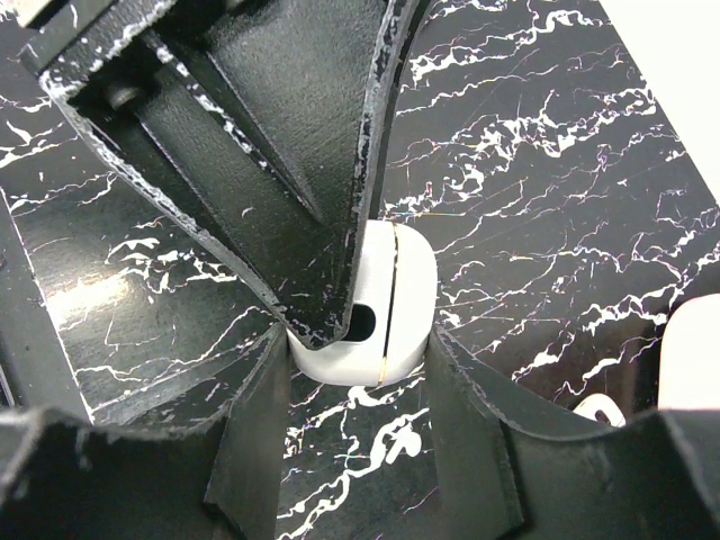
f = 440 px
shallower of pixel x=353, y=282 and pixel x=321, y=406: pixel x=353, y=282
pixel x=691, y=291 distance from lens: 49.5cm
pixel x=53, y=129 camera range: 33.8cm
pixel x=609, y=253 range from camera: 47.3cm
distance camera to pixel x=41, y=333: 30.5cm
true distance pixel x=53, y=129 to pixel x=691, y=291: 64.6cm
